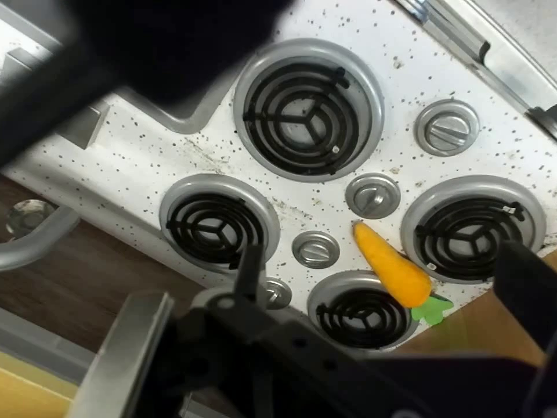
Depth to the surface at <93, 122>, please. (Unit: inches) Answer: 16.8 inches
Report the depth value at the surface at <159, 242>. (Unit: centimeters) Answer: 50.9 centimeters
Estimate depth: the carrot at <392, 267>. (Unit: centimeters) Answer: 43.5 centimeters
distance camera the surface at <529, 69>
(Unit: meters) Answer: 0.457 meters
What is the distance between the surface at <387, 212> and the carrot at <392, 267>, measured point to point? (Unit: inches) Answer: 2.3 inches
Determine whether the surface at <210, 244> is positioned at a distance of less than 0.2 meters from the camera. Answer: no
